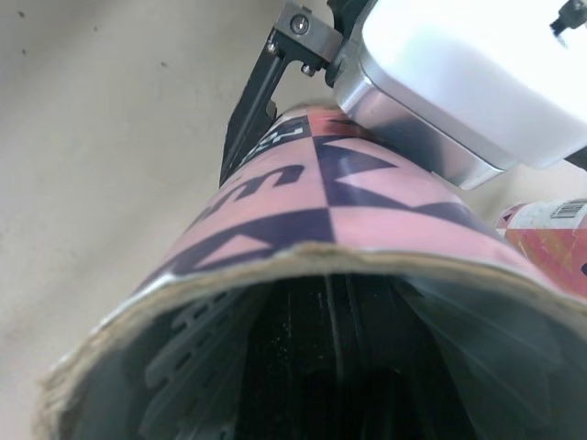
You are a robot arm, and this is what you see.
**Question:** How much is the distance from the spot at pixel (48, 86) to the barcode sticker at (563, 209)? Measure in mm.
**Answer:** 245

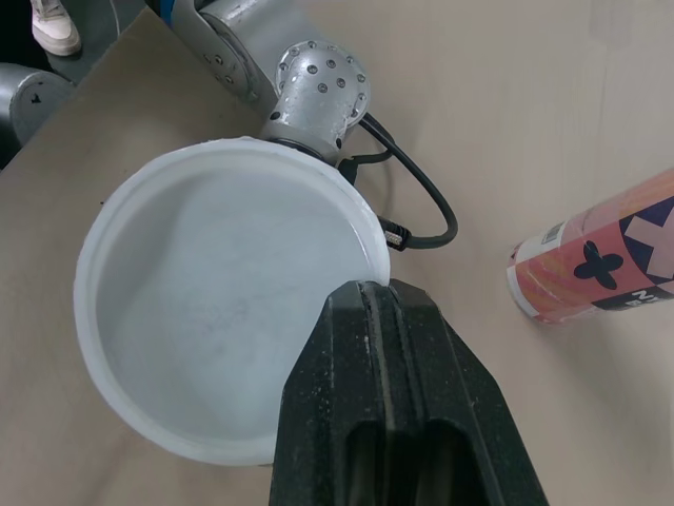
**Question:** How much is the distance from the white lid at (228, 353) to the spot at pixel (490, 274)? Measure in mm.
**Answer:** 233

